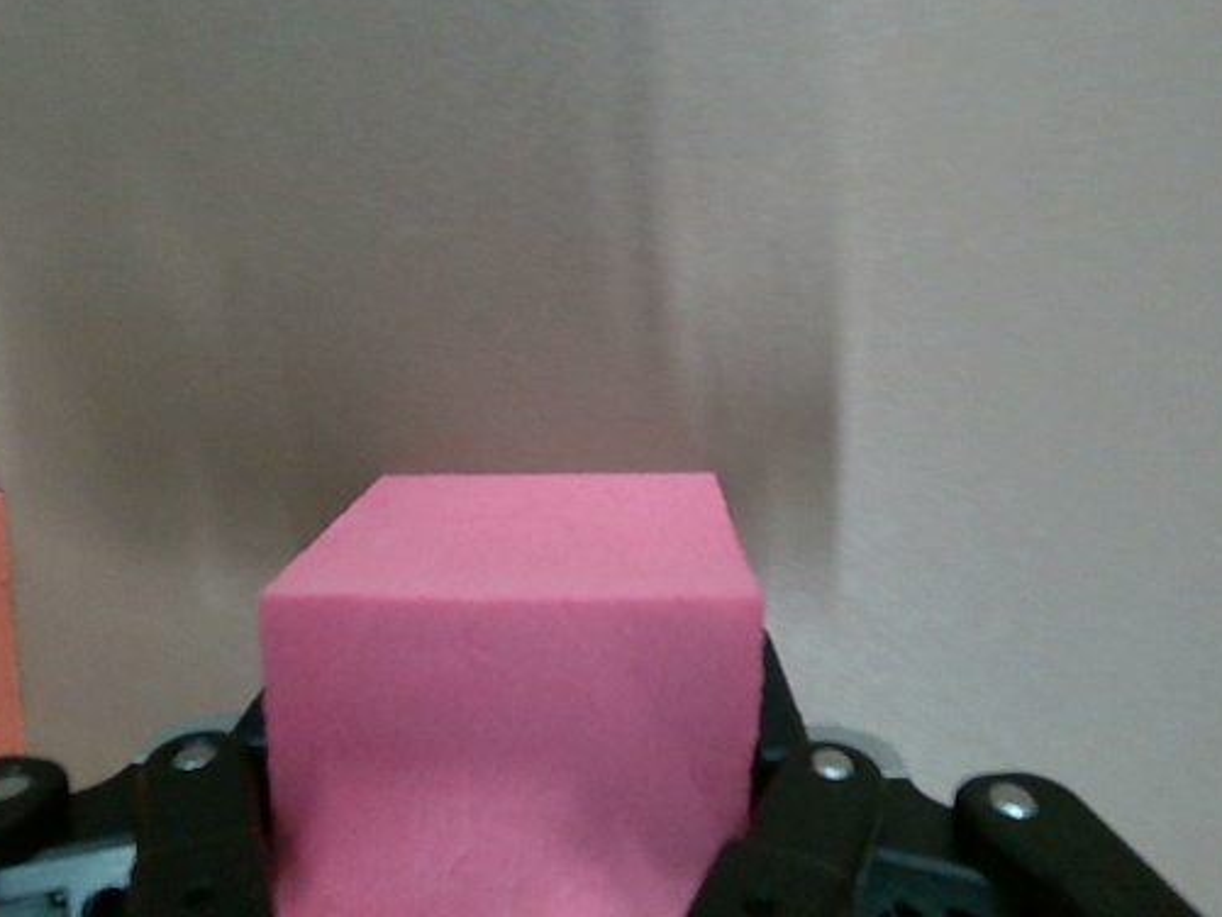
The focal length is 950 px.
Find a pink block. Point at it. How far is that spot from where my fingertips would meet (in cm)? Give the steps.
Where the fingertips would meet: pixel (538, 699), depth ≈ 16.4 cm
Pink block: pixel (518, 674), depth ≈ 10.9 cm
Forward = object depth − fingertip depth = 10.9 − 16.4 = -5.5 cm
Right of the fingertips ≈ 0.1 cm
Down from the fingertips ≈ -2.4 cm
Total distance = √(forward² + right² + down²) = √((-5.5)² + 0.1² + (-2.4)²) = 6.0 cm
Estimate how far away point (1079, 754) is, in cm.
17.2
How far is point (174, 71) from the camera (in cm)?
16.0
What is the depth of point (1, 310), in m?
0.165
